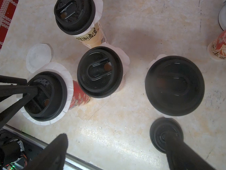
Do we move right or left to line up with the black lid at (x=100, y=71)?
It's left for the black lid at (x=100, y=71).
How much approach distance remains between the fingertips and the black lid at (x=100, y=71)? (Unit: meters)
Still 0.12 m.
